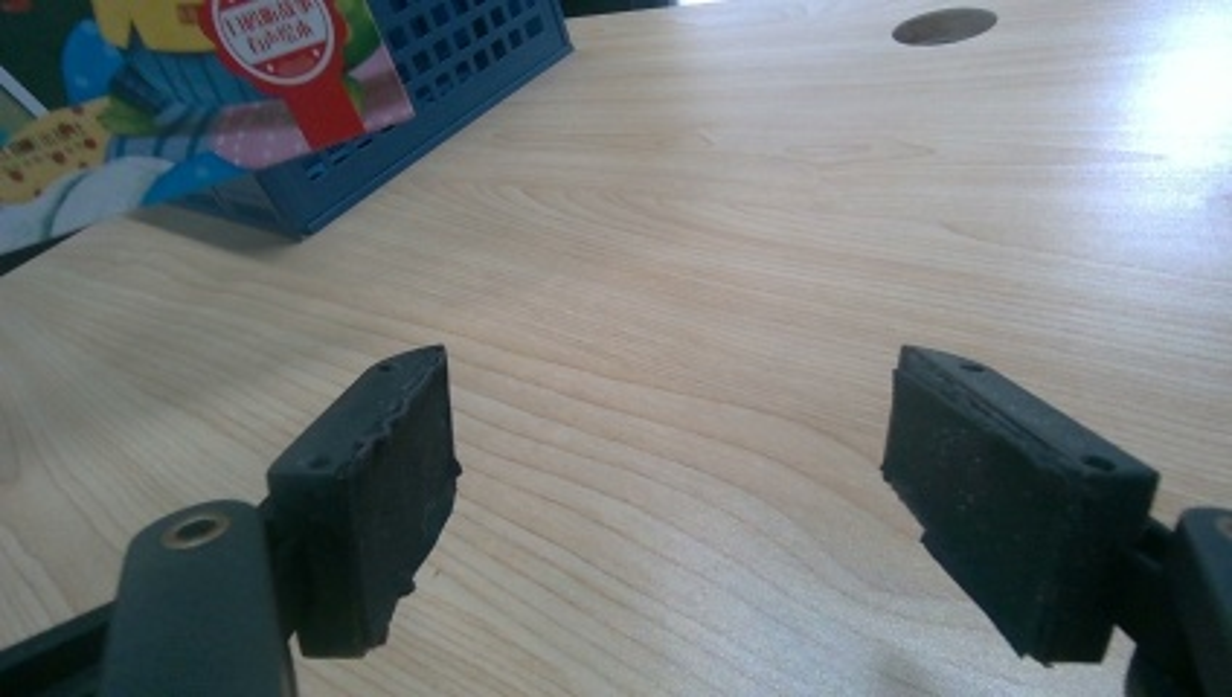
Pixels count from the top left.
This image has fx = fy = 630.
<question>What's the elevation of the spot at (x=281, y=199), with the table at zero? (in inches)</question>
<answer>approximately 1.0 inches</answer>
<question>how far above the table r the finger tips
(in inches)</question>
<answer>approximately 2.4 inches</answer>
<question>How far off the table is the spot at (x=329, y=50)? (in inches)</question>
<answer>approximately 3.8 inches</answer>
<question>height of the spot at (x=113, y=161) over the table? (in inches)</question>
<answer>approximately 3.6 inches</answer>
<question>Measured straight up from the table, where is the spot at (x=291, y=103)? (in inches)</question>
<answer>approximately 3.3 inches</answer>
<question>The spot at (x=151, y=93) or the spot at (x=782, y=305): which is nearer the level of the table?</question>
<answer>the spot at (x=782, y=305)</answer>
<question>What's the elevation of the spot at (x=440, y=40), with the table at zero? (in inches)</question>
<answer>approximately 2.1 inches</answer>
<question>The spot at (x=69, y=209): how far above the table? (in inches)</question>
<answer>approximately 3.4 inches</answer>
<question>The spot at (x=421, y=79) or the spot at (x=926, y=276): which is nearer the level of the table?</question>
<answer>the spot at (x=926, y=276)</answer>
